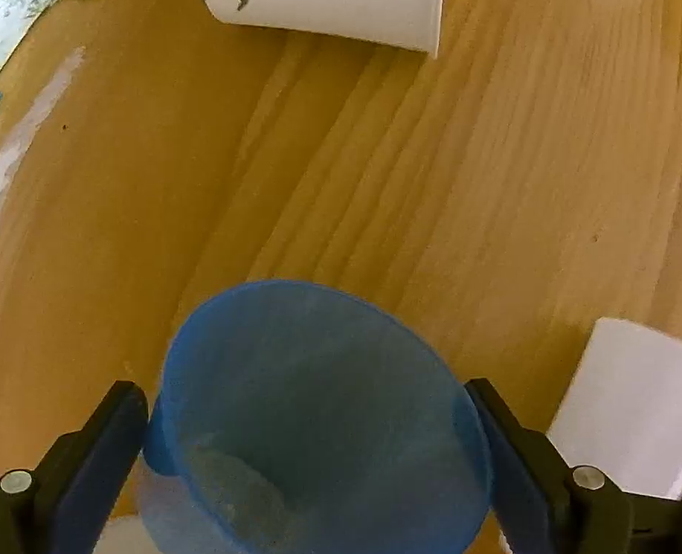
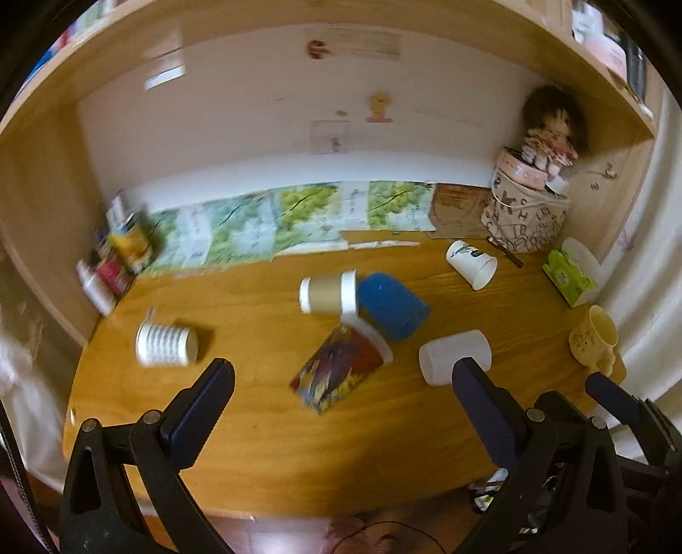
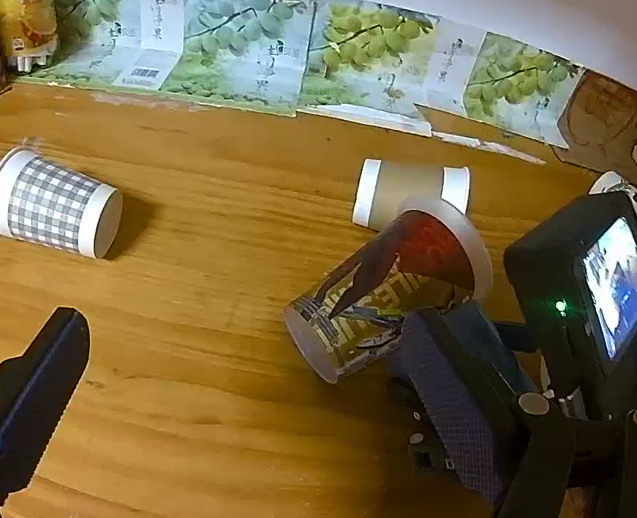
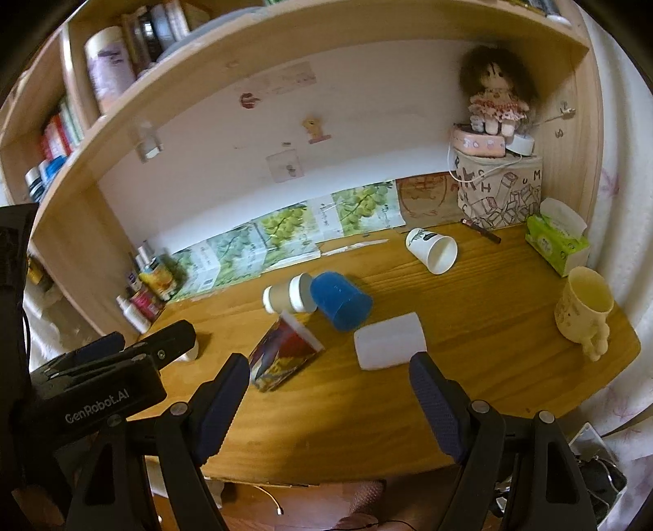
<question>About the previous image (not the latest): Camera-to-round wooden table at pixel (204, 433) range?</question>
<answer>The distance from the camera to the round wooden table at pixel (204, 433) is 0.243 m.</answer>
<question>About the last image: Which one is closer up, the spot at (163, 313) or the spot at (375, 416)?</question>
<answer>Of the spot at (163, 313) and the spot at (375, 416), the camera is closer to the spot at (375, 416).</answer>
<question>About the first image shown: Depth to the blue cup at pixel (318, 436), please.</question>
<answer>The camera is separated from the blue cup at pixel (318, 436) by 0.091 m.</answer>
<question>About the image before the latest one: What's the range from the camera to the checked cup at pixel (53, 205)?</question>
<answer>From the lens, the checked cup at pixel (53, 205) is about 0.252 m away.</answer>
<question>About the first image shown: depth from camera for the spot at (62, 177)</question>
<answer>The image puts the spot at (62, 177) at a depth of 0.172 m.</answer>
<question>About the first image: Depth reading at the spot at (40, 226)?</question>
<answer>The estimated depth of the spot at (40, 226) from the camera is 0.171 m.</answer>
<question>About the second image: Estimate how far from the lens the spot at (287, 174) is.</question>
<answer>Measured from the camera, the spot at (287, 174) is 0.490 m away.</answer>
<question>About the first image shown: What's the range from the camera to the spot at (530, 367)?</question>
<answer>The spot at (530, 367) appears at a camera distance of 0.171 m.</answer>
